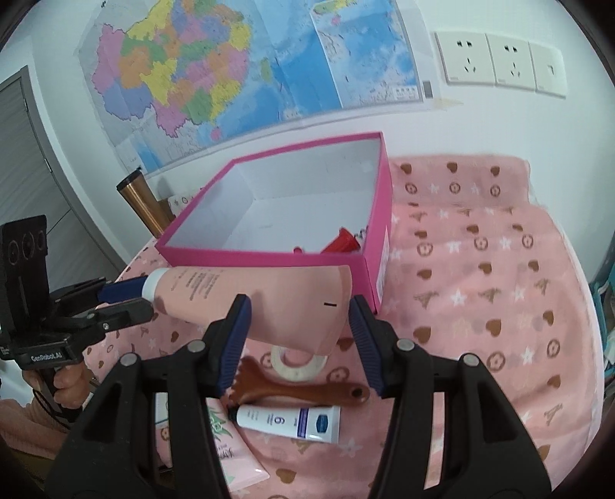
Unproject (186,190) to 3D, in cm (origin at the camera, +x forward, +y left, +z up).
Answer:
(61.3, 31.8, 14.3)

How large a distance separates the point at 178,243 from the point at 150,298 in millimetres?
187

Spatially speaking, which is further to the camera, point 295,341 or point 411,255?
point 411,255

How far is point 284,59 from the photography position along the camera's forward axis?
29.8 centimetres

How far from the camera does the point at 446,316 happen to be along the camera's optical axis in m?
0.194

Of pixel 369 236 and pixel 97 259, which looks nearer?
pixel 369 236

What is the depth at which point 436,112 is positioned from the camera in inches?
10.88

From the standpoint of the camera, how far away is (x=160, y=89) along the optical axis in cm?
39.7

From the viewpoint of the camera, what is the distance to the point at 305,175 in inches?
16.06

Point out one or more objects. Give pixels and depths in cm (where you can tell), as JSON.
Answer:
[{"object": "pink box", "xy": [269, 257], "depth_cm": 19.8}, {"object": "brown wooden scraper", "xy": [304, 390], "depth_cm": 19.0}, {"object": "small white tube", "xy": [288, 420], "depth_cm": 16.0}, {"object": "copper tumbler", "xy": [142, 200], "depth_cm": 50.8}, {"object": "pink-green tube", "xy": [227, 441]}, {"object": "tape roll", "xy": [298, 363], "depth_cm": 21.7}]

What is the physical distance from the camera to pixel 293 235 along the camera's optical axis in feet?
1.214

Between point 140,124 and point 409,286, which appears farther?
point 140,124

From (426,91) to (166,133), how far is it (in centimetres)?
57.4

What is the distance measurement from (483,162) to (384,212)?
0.216 meters

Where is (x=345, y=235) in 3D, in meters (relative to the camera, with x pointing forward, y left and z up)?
(0.277, -0.056, 0.007)

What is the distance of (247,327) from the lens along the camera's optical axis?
0.340 feet

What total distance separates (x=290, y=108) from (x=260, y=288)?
345 mm

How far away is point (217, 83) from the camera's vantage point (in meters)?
0.360
